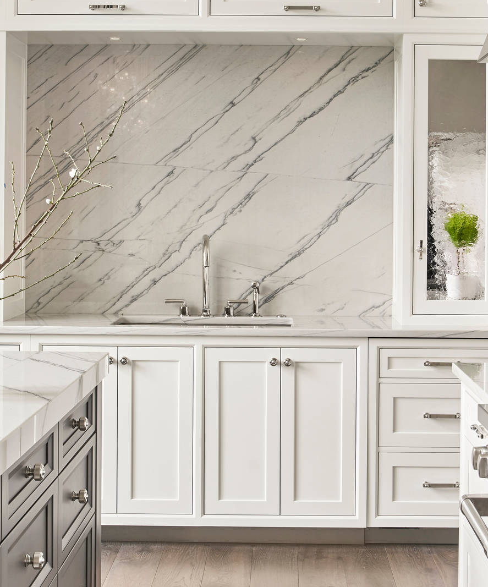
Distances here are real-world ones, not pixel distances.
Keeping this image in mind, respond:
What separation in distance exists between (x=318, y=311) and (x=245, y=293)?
0.34 metres

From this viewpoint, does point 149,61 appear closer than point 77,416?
No

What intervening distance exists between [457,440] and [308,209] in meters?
1.26

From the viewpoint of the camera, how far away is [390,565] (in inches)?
152

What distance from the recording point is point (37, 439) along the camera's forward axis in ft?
6.71

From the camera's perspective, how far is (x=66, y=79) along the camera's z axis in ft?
15.3

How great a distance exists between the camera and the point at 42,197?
468 centimetres

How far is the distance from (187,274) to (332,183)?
761mm

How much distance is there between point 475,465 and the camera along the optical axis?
7.58 ft

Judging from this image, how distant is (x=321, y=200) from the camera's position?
4.64 meters

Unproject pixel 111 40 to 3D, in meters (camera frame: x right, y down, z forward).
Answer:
(-0.56, -1.07, 4.46)

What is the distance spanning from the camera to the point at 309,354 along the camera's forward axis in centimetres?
404

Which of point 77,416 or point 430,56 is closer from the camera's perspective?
point 77,416

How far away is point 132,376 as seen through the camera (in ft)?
13.3

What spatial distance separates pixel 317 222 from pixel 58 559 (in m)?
2.57

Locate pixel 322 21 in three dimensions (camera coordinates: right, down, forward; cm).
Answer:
(31, -106, 409)

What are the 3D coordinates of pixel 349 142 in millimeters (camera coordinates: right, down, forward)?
(469, -665, 4619)

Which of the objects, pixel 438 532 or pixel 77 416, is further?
pixel 438 532

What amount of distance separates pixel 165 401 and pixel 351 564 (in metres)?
0.95

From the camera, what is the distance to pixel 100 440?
2956 millimetres

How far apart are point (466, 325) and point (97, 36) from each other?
74.7 inches
